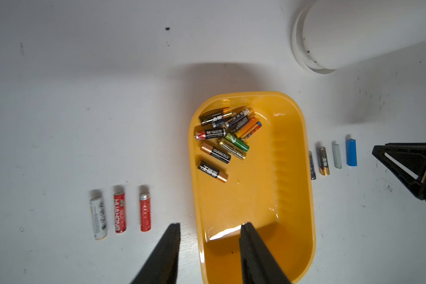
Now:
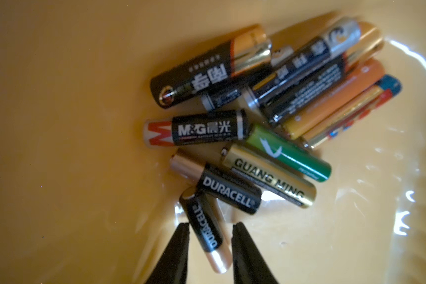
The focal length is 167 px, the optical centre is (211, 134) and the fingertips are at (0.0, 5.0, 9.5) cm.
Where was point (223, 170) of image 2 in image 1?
[218, 147]
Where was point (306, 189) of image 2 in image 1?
[243, 153]
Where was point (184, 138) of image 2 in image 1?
[208, 135]
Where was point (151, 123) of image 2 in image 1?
[198, 131]
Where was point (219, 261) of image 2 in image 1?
[222, 178]
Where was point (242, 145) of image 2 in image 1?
[224, 138]
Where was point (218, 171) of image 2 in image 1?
[217, 147]
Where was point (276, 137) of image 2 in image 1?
[233, 136]
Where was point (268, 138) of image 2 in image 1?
[231, 136]
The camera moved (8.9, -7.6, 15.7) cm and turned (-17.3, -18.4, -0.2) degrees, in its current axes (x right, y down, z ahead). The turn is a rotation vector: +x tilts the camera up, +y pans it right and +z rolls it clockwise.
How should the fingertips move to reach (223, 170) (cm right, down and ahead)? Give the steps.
Match in image 1: (218, 147)
Lens distortion: small
Without the rotation = (218, 147) rotated by (17.3, 18.4, 0.2) degrees = (276, 95)
Disparity in y = 95 - 170 = -75 px
Pixels from centre = 95 - 134 = -39 px
Depth = (focal length * move down - pixels from centre * move ahead) / disparity = (167 * (-7.6) - (-39) * 15.7) / (-75) = (-1269.2 - (-612.3)) / (-75) = -656.9 / (-75) = 8.8 cm
Right of the camera = (x - centre x) * depth / focal length = (223 - 211) * 8.8 / 167 = 0.6 cm
Down from the camera = (y - centre y) * depth / focal length = (170 - 134) * 8.8 / 167 = 1.9 cm
Offset = (right, down, depth) - fingertips = (0.6, 1.9, 8.8) - (0.0, 5.0, 9.5) = (0.6, -3.1, -0.7) cm
Is that point where the fingertips would close? no
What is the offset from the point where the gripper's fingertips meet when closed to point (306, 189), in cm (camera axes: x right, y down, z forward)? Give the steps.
Match in image 1: (243, 153)
Lens distortion: small
Without the rotation = (243, 153) rotated by (17.3, 18.4, 0.2) degrees = (306, 101)
Disparity in y = 101 - 189 = -88 px
Pixels from centre = 101 - 134 = -33 px
Depth = (focal length * move down - pixels from centre * move ahead) / disparity = (167 * (-7.6) - (-33) * 15.7) / (-88) = (-1269.2 - (-518.1)) / (-88) = -751.1 / (-88) = 8.5 cm
Right of the camera: about 4.8 cm
Down from the camera: about 2.6 cm
Offset = (right, down, depth) - fingertips = (4.8, 2.6, 8.5) - (0.0, 5.0, 9.5) = (4.8, -2.4, -1.0) cm
Is that point where the fingertips would close? no
